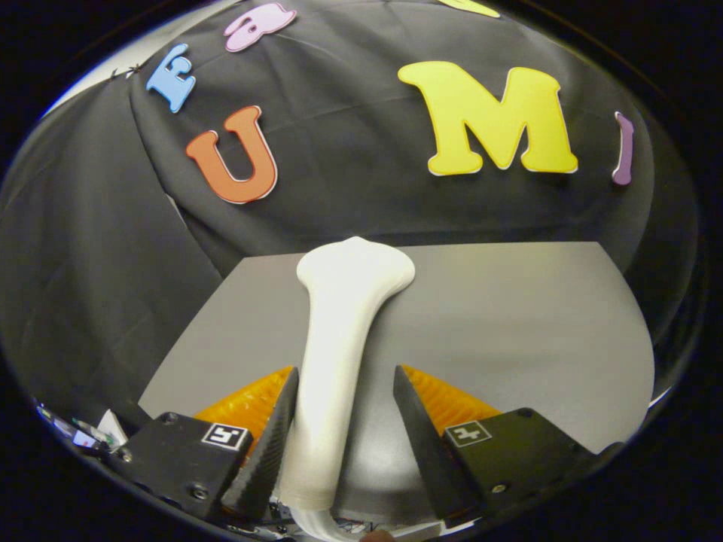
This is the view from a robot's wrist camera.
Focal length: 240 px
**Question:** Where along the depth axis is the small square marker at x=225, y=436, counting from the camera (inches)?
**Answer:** 2.1in.

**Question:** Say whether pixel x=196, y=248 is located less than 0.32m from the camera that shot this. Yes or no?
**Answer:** No.

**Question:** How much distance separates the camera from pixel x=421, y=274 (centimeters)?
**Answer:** 25.8cm.

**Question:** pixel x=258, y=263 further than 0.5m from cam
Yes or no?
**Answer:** No.

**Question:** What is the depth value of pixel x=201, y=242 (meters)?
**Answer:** 0.748m.

